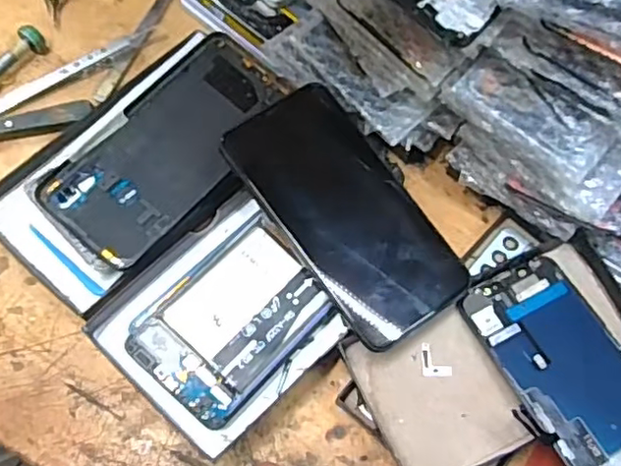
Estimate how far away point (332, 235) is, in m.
0.356
